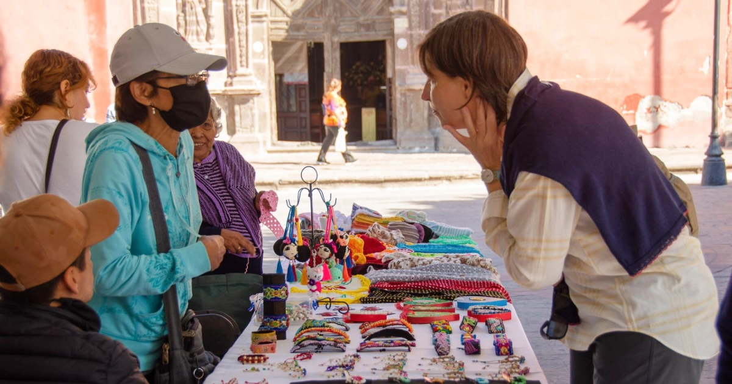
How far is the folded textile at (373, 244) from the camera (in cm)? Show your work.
Endpoints: (358, 234), (385, 249)
Real size ≈ 19.2 cm
Size in pixels = √((385 - 358)² + (249 - 234)²) = 31 px
Focal length ≈ 760 px
Depth = focal length · real size / size in pixels = 760 · 19.2 / 31 = 470.7 cm
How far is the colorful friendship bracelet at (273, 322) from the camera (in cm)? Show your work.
Endpoints: (259, 325), (289, 322)
Real size ≈ 11.4 cm
Size in pixels = √((289 - 259)² + (325 - 322)²) = 30 px
Depth = focal length · real size / size in pixels = 760 · 11.4 / 30 = 288.8 cm
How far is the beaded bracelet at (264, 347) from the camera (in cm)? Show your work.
Endpoints: (249, 347), (276, 347)
Real size ≈ 9.7 cm
Size in pixels = 276 - 249 = 27 px
Depth = focal length · real size / size in pixels = 760 · 9.7 / 27 = 273.0 cm
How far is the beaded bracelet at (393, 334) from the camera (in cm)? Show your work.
Endpoints: (364, 337), (414, 337)
Real size ≈ 19.1 cm
Size in pixels = 414 - 364 = 50 px
Depth = focal length · real size / size in pixels = 760 · 19.1 / 50 = 290.3 cm
